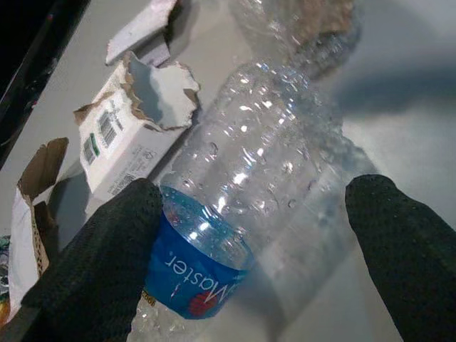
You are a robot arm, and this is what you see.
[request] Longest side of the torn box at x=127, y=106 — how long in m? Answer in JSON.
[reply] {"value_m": 0.100}
